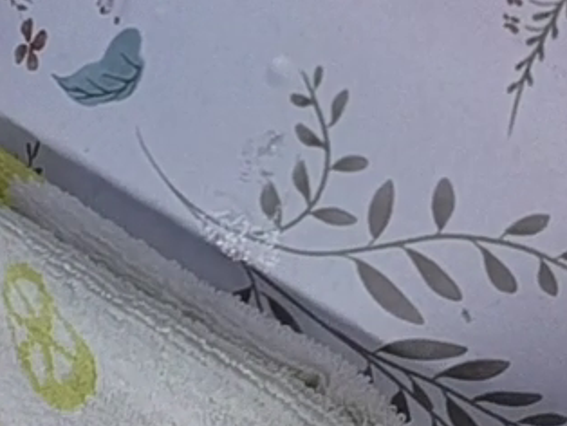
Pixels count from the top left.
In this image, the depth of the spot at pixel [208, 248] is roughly 0.109 m.
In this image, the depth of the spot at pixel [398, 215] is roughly 0.090 m.
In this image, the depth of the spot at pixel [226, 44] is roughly 0.102 m.
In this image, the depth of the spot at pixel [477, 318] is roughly 0.085 m.
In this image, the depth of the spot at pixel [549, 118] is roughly 0.076 m.
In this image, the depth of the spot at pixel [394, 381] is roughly 0.093 m.
